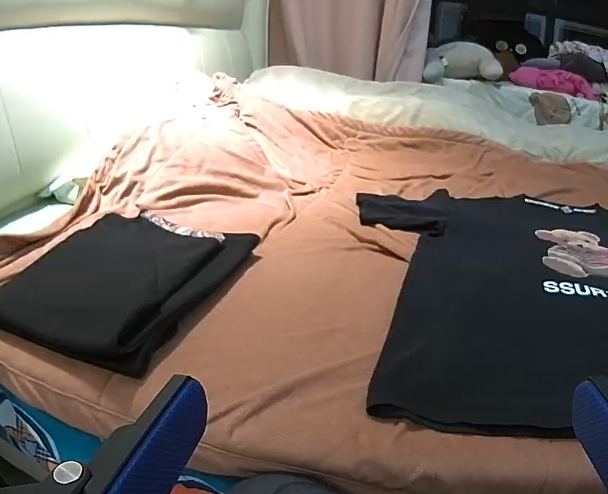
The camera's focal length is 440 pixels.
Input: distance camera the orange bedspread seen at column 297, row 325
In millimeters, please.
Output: 471 mm.
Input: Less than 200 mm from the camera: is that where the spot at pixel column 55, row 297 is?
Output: No.
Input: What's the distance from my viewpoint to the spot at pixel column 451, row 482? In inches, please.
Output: 11.2 in.
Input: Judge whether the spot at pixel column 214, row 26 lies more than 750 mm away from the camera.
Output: Yes.
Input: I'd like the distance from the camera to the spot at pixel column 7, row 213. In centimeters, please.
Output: 76.4 cm.
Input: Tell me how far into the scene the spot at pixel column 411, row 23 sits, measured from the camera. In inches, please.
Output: 62.0 in.
